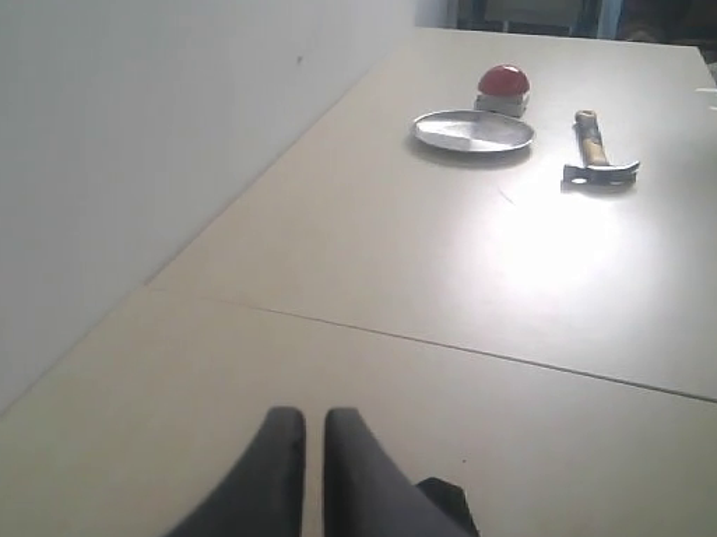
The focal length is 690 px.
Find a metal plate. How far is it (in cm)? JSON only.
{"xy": [473, 132], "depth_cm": 107.7}
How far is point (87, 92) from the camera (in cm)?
57.5
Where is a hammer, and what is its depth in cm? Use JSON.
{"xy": [597, 171], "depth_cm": 91.5}
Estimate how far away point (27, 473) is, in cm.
50.7
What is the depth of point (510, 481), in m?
0.497
